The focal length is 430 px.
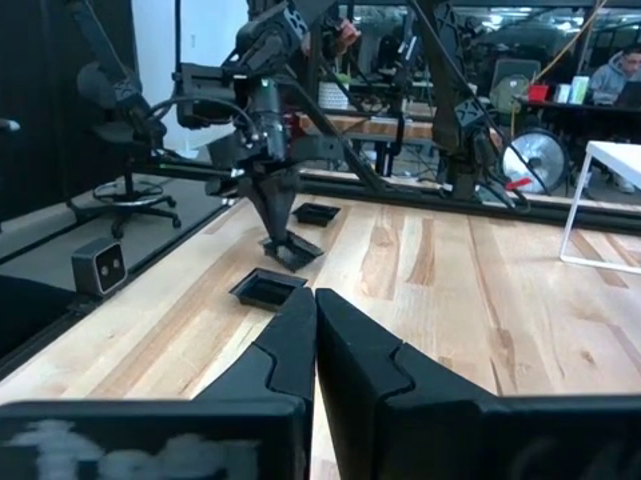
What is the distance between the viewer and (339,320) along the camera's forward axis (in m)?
0.086

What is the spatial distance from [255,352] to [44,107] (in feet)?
11.498

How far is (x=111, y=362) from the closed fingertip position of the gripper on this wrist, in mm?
292

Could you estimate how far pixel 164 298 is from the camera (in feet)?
1.419

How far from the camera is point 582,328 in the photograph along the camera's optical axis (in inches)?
17.50

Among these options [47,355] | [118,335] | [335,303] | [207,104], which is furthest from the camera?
[207,104]

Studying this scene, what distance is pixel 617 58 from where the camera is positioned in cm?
360.8

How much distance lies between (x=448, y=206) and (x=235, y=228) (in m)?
0.373

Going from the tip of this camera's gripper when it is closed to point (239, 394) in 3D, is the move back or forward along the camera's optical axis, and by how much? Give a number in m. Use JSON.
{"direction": "back", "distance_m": 0.052}

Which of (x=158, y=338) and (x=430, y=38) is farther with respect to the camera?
(x=430, y=38)

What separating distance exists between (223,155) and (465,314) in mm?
309

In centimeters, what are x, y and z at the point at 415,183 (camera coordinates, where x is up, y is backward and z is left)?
(10.6, -82.6, -17.6)

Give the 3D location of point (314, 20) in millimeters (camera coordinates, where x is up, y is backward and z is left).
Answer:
(271, -535, 8)

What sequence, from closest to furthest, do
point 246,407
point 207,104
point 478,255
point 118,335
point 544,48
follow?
point 246,407 < point 118,335 < point 207,104 < point 478,255 < point 544,48

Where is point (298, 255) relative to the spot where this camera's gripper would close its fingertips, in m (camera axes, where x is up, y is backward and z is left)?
(0.000, -0.429, 0.030)

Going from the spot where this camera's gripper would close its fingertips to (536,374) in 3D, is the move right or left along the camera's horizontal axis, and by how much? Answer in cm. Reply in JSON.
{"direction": "right", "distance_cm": 17.7}

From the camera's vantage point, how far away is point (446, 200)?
0.774 meters

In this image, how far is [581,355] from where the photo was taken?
1.323ft

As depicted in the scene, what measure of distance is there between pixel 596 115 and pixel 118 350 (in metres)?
4.287

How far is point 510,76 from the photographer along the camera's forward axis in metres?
3.546

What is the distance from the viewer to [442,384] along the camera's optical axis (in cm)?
6.2

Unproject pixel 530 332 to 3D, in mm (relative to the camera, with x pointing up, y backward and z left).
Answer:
(-89, -431, -200)

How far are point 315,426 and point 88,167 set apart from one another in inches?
141.38

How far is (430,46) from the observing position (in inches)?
25.29

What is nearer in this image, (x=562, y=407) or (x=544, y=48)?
(x=562, y=407)

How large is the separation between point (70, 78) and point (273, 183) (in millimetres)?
3179

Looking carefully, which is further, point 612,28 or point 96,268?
point 612,28
